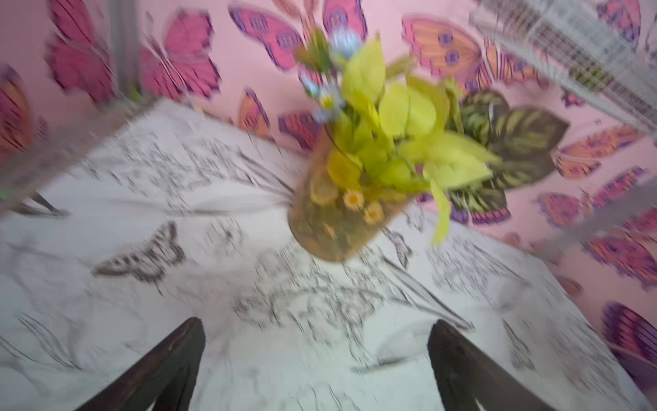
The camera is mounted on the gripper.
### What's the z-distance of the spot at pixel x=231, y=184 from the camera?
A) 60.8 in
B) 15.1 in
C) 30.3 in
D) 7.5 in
B)

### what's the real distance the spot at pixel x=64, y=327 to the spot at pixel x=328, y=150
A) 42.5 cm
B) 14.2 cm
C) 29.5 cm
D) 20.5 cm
C)

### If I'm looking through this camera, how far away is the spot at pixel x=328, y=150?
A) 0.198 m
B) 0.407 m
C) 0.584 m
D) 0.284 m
D)

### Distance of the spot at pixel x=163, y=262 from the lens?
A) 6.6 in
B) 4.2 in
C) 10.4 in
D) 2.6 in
C)

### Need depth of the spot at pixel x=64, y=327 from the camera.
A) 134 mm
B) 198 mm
B)

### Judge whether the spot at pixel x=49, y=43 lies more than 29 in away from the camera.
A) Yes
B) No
B)

